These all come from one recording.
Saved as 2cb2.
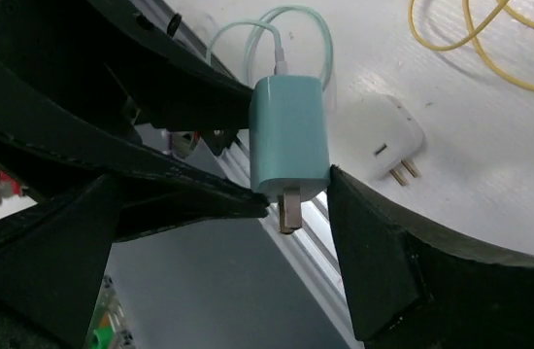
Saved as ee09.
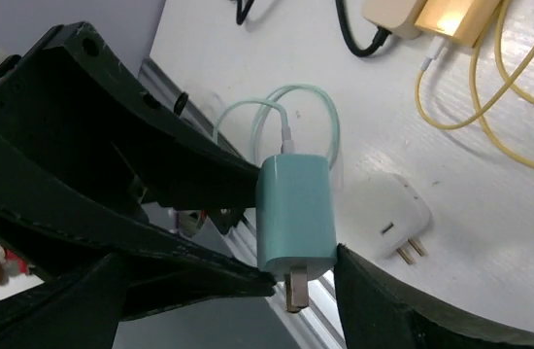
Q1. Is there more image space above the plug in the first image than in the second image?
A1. no

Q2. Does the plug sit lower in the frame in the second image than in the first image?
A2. yes

